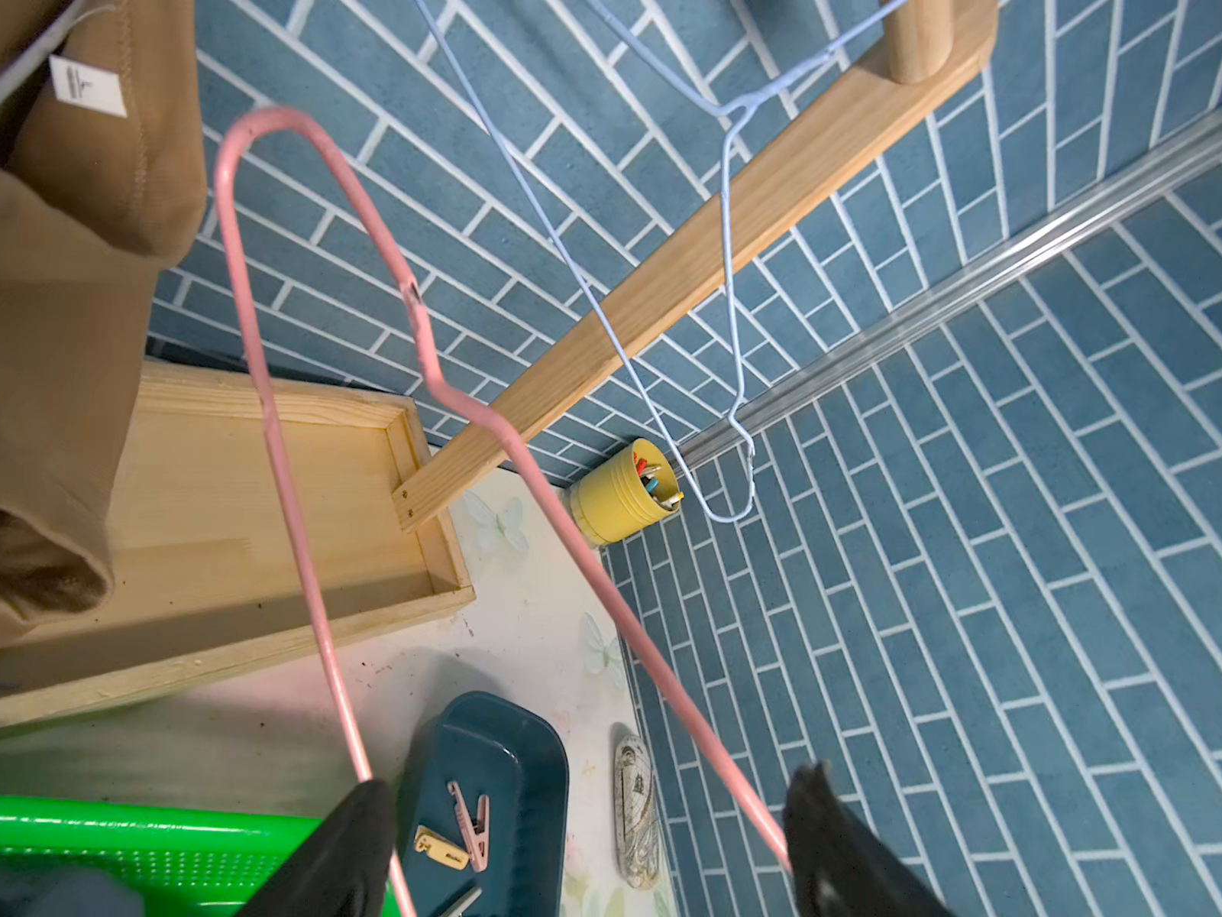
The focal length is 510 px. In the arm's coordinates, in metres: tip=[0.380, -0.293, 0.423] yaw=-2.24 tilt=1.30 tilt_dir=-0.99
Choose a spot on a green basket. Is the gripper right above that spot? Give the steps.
Green basket: pixel (192, 861)
Where the gripper would land: (118, 888)
Offset right in the image ≈ 0.032 m
Offset up in the image ≈ 0.014 m
Image right, in the arm's axes = (cos(yaw), sin(yaw)) = (cos(-2.24), sin(-2.24)) = (-0.620, -0.784)
Image up, in the arm's axes = (-sin(yaw), cos(yaw)) = (0.784, -0.620)
Move = offset right × image right + offset up × image up = 0.032 × (-0.620, -0.784) + 0.014 × (0.784, -0.620) = (-0.009, -0.034) m
Goal = tip + move = (0.380, -0.293) + (-0.009, -0.034) = (0.371, -0.327) m
Length of the move = √((-0.009)² + (-0.034)²) = 0.035 m
Lined up (within 0.02 m)? 0.035 ≥ 0.02, so no
